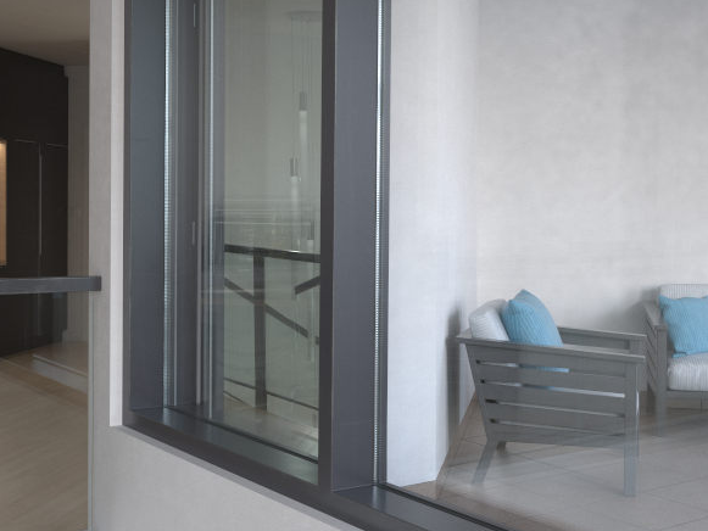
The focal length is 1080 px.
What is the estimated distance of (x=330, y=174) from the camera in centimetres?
259

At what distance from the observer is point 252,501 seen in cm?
285

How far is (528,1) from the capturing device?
2195 mm

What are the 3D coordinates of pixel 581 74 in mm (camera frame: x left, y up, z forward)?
(-442, 370, 2080)

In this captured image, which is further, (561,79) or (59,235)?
(59,235)

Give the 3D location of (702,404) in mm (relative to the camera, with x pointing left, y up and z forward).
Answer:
(-602, -241, 1868)

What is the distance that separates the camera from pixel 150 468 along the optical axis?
339 centimetres

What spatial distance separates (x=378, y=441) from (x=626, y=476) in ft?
2.60

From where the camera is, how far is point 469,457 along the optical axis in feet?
7.82

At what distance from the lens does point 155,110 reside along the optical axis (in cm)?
363

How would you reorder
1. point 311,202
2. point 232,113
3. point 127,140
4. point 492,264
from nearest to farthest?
1. point 492,264
2. point 311,202
3. point 232,113
4. point 127,140

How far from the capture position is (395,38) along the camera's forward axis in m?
2.57

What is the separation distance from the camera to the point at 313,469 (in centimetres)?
284

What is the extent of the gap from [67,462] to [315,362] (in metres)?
1.24

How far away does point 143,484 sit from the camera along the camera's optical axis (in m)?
3.44

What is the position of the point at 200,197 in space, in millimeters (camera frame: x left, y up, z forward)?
(489, 216, 3445)

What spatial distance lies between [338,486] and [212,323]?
0.93m

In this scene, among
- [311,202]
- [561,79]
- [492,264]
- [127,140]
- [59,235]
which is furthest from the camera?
[59,235]

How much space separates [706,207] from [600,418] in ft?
1.53

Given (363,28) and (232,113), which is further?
(232,113)

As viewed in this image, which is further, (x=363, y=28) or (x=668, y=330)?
(x=363, y=28)

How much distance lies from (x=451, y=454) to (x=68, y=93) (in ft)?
29.3

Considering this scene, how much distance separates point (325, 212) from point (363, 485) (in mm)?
677
